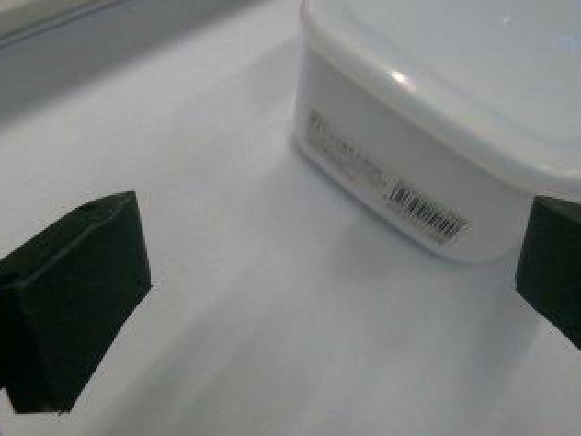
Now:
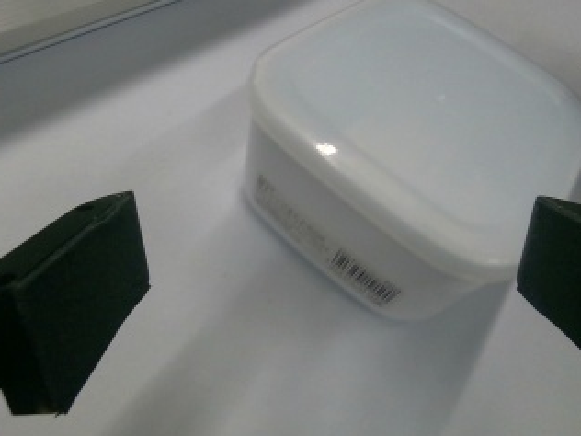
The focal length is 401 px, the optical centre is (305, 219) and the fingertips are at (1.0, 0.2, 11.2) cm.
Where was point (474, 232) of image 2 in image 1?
[555, 145]
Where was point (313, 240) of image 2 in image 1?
[370, 175]
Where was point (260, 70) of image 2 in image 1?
out of view
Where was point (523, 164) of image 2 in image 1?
out of view
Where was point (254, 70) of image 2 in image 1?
[306, 0]
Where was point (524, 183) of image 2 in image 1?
out of view
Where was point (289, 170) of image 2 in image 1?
[348, 99]
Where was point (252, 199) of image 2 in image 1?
[303, 142]
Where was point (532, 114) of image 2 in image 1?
out of view
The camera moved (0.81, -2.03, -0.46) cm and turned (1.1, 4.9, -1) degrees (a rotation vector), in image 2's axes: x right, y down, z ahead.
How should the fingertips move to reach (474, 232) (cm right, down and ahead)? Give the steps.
Match in image 1: (555, 145)
Lens distortion: small
Without the rotation = (555, 145) rotated by (-1.1, -4.9, 1) degrees = (510, 160)
Parallax in y = 160 - 232 = -72 px
Pixels from centre = 160 - 219 = -59 px
Depth = (focal length * move down - pixels from centre * move ahead) / parallax = (401 * (-2.03) - (-59) * (-0.46)) / (-72) = (-814.03 - 27.14) / (-72) = -841.17 / (-72) = 11.7 cm
Right of the camera = (x - centre x) * depth / focal length = (474 - 305) * 11.7 / 401 = 4.9 cm
Down from the camera = (y - centre y) * depth / focal length = (232 - 219) * 11.7 / 401 = 0.4 cm
From the fingertips = (right, down, depth) - fingertips = (4.9, 0.4, 11.7) - (1.0, 0.2, 11.2) = (3.9, 0.2, 0.5) cm
Would the fingertips close on that exact spot? maybe
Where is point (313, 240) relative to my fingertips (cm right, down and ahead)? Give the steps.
Match in image 1: (370, 175)
Lens distortion: small
Without the rotation = (370, 175) rotated by (-1.1, -4.9, 1) degrees = (336, 184)
Parallax in y = 184 - 240 = -56 px
Pixels from centre = 184 - 219 = -35 px
Depth = (focal length * move down - pixels from centre * move ahead) / parallax = (401 * (-2.03) - (-35) * (-0.46)) / (-56) = (-814.03 - 16.1) / (-56) = -830.13 / (-56) = 14.8 cm
Right of the camera = (x - centre x) * depth / focal length = (313 - 305) * 14.8 / 401 = 0.3 cm
Down from the camera = (y - centre y) * depth / focal length = (240 - 219) * 14.8 / 401 = 0.8 cm
From the fingertips = (right, down, depth) - fingertips = (0.3, 0.8, 14.8) - (1.0, 0.2, 11.2) = (-0.7, 0.6, 3.6) cm
Would the fingertips close on that exact spot? no
